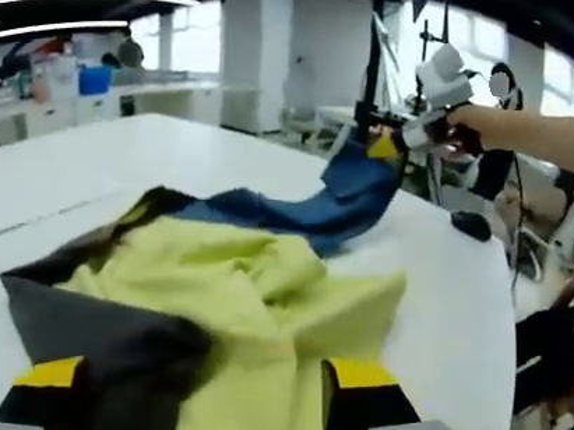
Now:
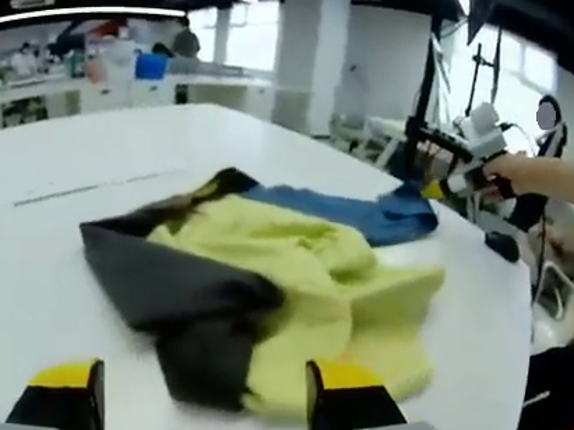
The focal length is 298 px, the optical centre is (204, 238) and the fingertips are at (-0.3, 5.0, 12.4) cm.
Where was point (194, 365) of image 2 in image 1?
[122, 424]
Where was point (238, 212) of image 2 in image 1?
[167, 236]
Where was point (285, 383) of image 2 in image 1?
out of view
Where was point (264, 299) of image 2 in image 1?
[190, 346]
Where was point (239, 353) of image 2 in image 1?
[163, 414]
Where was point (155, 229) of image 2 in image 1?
[76, 271]
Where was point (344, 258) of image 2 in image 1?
[286, 277]
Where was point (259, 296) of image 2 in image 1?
[184, 344]
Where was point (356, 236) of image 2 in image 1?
[301, 244]
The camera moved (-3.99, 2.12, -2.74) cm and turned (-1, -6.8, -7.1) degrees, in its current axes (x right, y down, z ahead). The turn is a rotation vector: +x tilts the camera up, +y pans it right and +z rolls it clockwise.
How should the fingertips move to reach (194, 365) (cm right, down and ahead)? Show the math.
In image 1: (122, 424)
Lens distortion: too large to triangulate
Depth ≈ 17.1 cm
Right of the camera ≈ -0.6 cm
Down from the camera ≈ 7.8 cm
Offset = (right, down, depth) − fingertips = (-0.6, 7.8, 17.1) − (-0.3, 5.0, 12.4) = (-0.3, 2.8, 4.7) cm
Between the fingers? no
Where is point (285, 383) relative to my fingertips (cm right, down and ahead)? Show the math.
In image 1: out of view, so can't triangulate
Depth ≈ 16.0 cm
Right of the camera ≈ 4.9 cm
Down from the camera ≈ 8.8 cm
Offset = (right, down, depth) − fingertips = (4.9, 8.8, 16.0) − (-0.3, 5.0, 12.4) = (5.2, 3.8, 3.6) cm
Between the fingers? no
